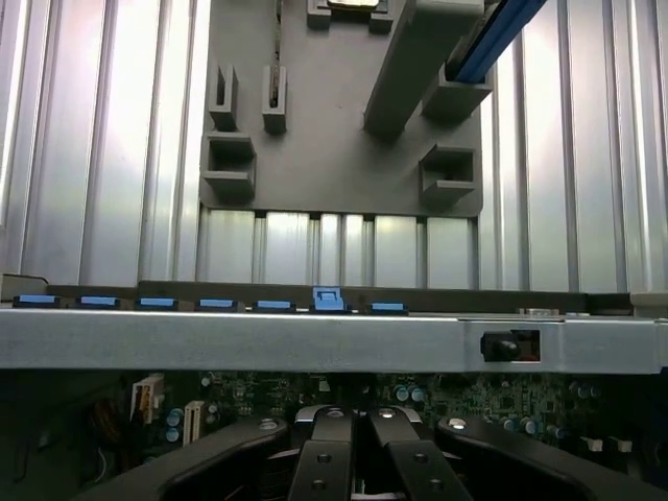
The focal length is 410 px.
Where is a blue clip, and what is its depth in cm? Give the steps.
Position in the image: (328, 300)
Edge pixels: (313, 299), (342, 299)
Size in the image = 342 - 313 = 29 px
True size ≈ 1.2 cm
Depth = focal length × true size / size in the image = 410 × 1.2 / 29 = 17.0 cm
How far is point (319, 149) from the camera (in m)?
0.306
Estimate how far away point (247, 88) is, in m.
0.309
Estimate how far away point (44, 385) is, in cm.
17.0
